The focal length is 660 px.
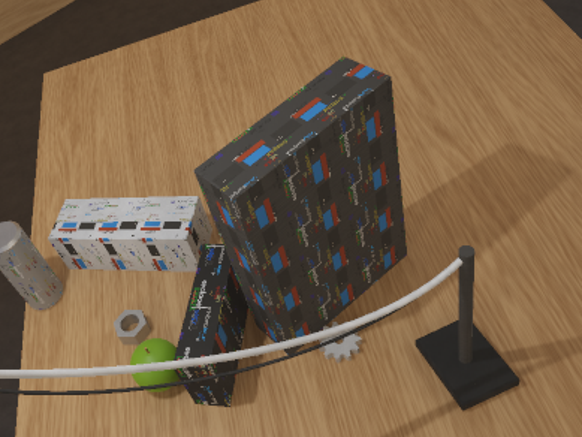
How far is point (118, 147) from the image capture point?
3.430 feet

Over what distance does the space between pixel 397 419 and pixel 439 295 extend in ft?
0.50

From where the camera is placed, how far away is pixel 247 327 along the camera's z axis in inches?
30.89

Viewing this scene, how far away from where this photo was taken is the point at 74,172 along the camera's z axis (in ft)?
3.37

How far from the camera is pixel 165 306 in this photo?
32.42 inches

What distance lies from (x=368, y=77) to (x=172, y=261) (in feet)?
1.18

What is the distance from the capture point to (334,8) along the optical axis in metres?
1.18

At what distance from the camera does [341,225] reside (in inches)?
26.96

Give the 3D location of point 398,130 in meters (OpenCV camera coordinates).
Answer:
(0.145, -0.121, 0.952)

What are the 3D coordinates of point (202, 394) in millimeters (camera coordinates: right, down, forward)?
(-95, 189, 706)

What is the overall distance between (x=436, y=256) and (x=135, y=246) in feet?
1.19

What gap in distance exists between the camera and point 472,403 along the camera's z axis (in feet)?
2.23

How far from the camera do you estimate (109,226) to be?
2.733 ft

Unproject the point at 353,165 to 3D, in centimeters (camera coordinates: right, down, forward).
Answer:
(5.7, -5.0, 64.6)

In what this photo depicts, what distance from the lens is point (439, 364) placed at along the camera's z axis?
2.309ft
